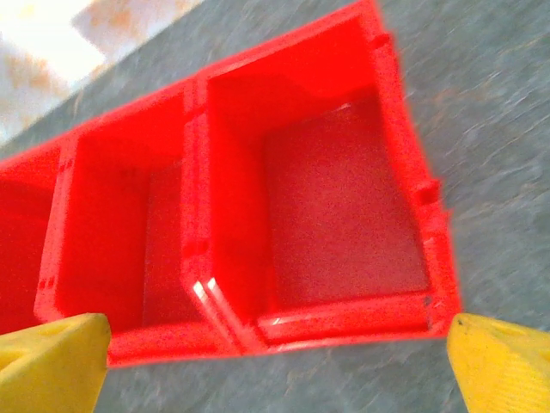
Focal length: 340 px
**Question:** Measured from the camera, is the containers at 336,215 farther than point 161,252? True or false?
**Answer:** false

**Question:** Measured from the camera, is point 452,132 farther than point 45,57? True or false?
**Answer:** false

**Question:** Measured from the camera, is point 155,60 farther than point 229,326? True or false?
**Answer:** true

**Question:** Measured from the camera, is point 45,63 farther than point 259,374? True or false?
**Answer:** true

